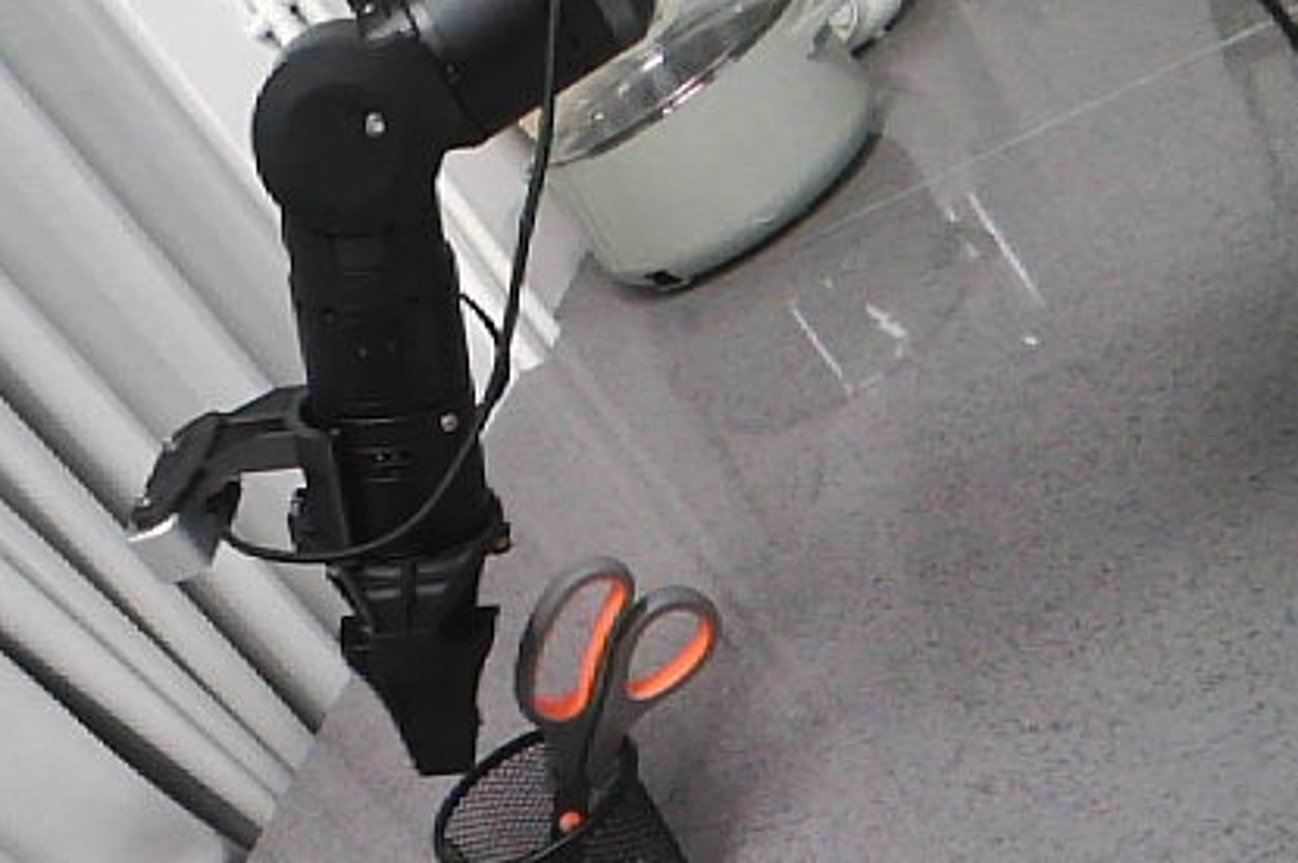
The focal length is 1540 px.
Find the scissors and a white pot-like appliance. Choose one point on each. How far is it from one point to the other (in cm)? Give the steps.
Scissors: at (589, 701), depth ≈ 56.5 cm
White pot-like appliance: at (695, 145), depth ≈ 110.0 cm
Offset across the image ≈ 37.2 cm
Depth offset = 110.0 − 56.5 = 53.5 cm
Straight-line distance = √(offset across the image² + depth offset²) = √(37.2² + 53.5²) = 65.2 cm
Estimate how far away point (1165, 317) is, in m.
0.770
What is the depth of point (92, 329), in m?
1.001
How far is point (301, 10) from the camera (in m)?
1.117
